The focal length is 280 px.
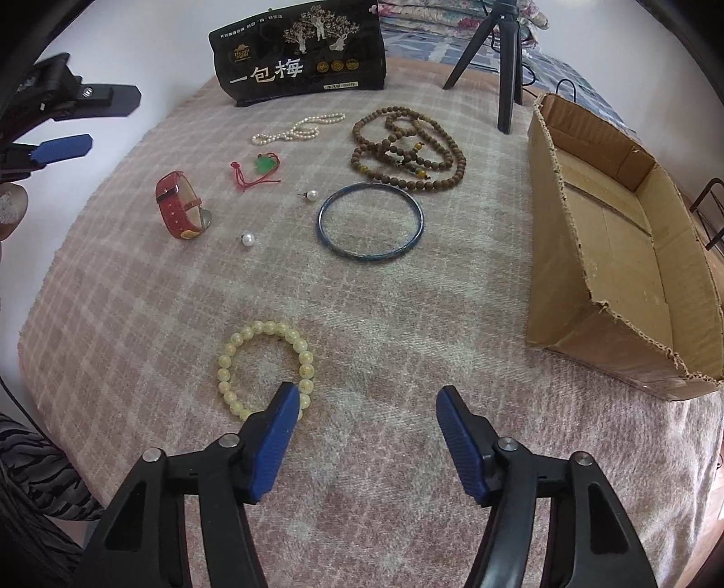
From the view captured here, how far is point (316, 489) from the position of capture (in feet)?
0.389

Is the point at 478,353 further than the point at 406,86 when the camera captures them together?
No

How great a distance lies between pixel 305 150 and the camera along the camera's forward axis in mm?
225

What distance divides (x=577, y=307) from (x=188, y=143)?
0.440 metres

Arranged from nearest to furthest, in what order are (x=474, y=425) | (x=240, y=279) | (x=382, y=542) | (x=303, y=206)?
(x=474, y=425) < (x=382, y=542) < (x=240, y=279) < (x=303, y=206)

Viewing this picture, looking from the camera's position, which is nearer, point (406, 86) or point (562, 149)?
point (562, 149)

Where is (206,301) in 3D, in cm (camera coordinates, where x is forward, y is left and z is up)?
(16.7, 10.7, 0.9)

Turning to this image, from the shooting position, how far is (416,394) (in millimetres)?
134

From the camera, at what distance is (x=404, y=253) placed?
0.552ft

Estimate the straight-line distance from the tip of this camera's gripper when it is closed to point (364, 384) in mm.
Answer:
9

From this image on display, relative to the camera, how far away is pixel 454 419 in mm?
89

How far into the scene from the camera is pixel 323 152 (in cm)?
22.0

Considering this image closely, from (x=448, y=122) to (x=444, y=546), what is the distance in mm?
357

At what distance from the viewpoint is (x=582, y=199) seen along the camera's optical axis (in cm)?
17.7

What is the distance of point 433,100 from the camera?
265 mm

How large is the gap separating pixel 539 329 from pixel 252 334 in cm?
15.8

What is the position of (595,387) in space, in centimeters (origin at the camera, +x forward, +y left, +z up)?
(12.3, -14.2, -4.5)

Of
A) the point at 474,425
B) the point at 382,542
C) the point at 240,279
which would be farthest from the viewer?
the point at 240,279

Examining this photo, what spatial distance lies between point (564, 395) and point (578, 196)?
0.589 feet

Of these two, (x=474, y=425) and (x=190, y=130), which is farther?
(x=190, y=130)

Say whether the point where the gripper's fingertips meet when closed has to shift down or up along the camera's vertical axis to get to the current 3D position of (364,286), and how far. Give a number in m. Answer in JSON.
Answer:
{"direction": "up", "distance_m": 0.052}

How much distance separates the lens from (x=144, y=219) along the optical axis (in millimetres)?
212

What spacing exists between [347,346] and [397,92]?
1.109ft

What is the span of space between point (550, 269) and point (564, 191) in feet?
0.135

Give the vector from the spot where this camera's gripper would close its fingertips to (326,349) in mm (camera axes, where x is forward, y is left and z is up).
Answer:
(18, 21, 18)

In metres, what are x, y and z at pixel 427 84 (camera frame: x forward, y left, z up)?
(0.293, -0.092, 0.332)

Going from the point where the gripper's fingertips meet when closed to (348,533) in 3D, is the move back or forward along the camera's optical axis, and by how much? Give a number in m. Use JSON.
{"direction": "back", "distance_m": 0.021}
